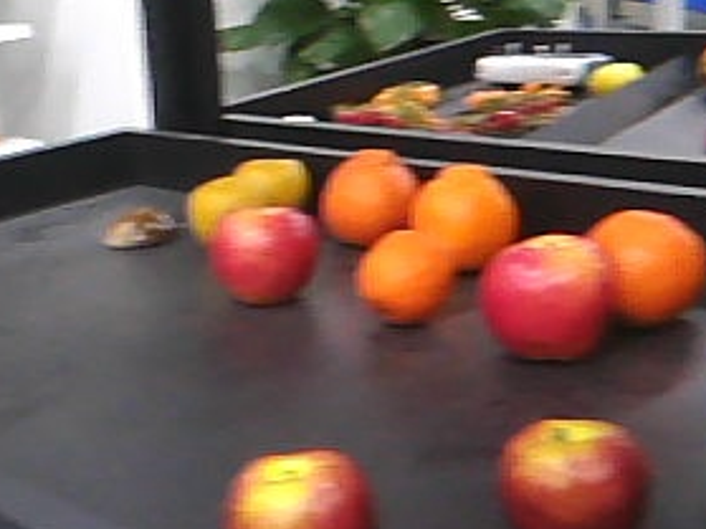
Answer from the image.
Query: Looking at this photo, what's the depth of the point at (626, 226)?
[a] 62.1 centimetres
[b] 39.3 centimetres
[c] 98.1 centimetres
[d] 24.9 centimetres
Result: [c] 98.1 centimetres
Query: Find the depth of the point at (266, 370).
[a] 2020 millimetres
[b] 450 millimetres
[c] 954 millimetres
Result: [c] 954 millimetres
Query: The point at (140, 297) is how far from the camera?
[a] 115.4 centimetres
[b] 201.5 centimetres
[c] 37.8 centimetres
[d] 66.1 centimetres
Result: [a] 115.4 centimetres
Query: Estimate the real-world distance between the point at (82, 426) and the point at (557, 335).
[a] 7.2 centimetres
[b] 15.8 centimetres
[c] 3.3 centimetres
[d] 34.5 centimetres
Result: [d] 34.5 centimetres
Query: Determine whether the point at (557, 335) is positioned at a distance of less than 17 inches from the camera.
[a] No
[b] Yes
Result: [a] No
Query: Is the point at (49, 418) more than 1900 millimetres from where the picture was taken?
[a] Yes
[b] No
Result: [b] No
